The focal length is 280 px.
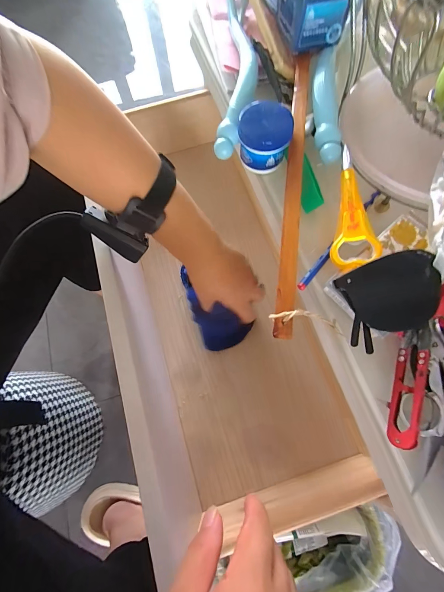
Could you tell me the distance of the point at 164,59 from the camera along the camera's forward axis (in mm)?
1123

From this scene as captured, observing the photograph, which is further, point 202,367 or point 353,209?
point 202,367

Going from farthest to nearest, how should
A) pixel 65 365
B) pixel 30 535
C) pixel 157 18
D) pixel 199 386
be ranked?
pixel 157 18, pixel 65 365, pixel 199 386, pixel 30 535

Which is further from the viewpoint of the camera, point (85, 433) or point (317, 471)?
point (85, 433)

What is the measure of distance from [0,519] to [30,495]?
0.155 metres

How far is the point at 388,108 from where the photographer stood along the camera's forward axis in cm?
30.7

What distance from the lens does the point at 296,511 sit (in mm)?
289

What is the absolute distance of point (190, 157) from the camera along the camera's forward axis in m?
0.624

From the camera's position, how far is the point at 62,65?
196 mm

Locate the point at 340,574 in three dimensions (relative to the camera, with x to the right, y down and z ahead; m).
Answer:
(0.186, 0.437, 0.446)

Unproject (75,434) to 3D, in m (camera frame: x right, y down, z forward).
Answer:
(-0.276, 0.264, 0.537)

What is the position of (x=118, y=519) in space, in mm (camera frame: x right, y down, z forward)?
(-177, 383, 485)

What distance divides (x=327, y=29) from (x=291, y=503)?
0.491 m

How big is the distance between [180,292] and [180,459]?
9.36 inches

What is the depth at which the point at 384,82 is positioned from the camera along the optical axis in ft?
0.960

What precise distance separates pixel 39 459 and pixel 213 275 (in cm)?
40.6

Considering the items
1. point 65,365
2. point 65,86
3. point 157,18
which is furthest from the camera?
point 157,18

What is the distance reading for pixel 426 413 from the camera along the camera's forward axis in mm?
211

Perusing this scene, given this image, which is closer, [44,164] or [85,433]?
[44,164]

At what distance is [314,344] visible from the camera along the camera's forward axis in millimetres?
451

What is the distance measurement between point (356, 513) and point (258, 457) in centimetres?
22.1

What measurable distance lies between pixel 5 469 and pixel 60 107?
1.491ft

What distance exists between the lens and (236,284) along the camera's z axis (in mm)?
341
